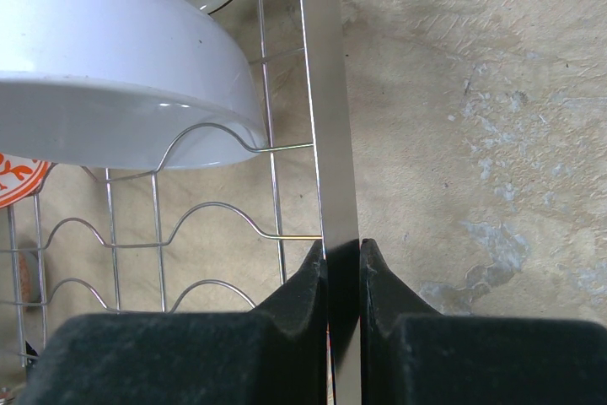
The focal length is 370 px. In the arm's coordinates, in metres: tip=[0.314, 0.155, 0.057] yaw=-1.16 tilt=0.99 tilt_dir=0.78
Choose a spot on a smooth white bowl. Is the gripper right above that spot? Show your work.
Smooth white bowl: at (111, 72)
Where the gripper would land: (386, 238)
Gap right in the image ≈ -0.023 m
Gap up in the image ≈ 0.050 m
Image right, in the arm's axes = (cos(yaw), sin(yaw)) = (cos(-1.16), sin(-1.16)) = (0.399, -0.917)
Image up, in the arm's axes = (-sin(yaw), cos(yaw)) = (0.917, 0.399)
Move = gap right × image right + gap up × image up = -0.023 × (0.399, -0.917) + 0.050 × (0.917, 0.399) = (0.037, 0.041) m
Goal = tip + move = (0.314, 0.155) + (0.037, 0.041) = (0.351, 0.196) m
Length of the move = √(0.037² + 0.041²) = 0.055 m
Lined up (within 0.02 m)? 0.055 ≥ 0.02, so no
